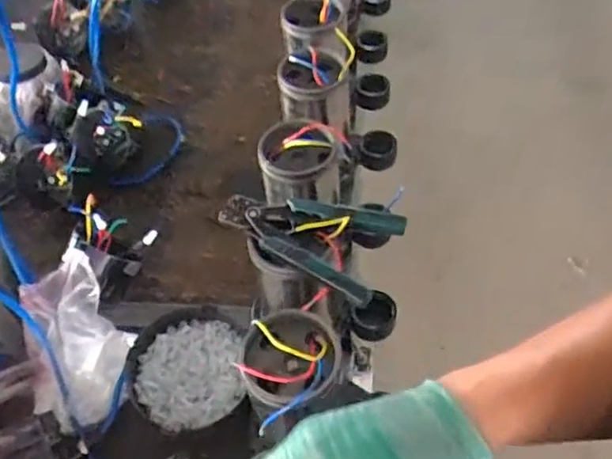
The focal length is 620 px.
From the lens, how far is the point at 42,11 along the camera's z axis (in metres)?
1.06

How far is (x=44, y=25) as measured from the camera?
107.0 cm

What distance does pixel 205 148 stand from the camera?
96.0 centimetres

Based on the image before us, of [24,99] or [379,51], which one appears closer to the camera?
[24,99]

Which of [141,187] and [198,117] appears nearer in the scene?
[141,187]

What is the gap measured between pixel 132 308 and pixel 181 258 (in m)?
0.09

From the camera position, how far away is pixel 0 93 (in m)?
0.94

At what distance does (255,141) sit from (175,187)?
14.2cm

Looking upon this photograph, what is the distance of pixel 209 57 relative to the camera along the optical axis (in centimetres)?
104.7

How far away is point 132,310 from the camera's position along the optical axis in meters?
0.80

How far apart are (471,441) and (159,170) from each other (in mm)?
698

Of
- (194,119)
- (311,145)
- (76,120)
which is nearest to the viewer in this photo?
(311,145)

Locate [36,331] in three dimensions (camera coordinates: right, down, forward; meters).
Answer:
(-0.295, 0.111, 0.675)

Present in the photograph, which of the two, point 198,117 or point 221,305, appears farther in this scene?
point 198,117

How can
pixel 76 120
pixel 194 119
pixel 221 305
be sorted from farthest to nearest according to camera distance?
pixel 194 119
pixel 76 120
pixel 221 305

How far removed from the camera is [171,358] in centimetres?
71.4

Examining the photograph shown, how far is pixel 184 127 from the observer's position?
971 mm

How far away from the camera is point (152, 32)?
113.4cm

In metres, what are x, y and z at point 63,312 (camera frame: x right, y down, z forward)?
(-0.262, 0.089, 0.664)

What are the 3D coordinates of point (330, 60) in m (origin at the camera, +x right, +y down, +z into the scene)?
(0.031, -0.220, 0.802)

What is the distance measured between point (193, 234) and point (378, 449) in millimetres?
587

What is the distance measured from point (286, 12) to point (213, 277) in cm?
37.0

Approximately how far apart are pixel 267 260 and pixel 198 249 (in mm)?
267
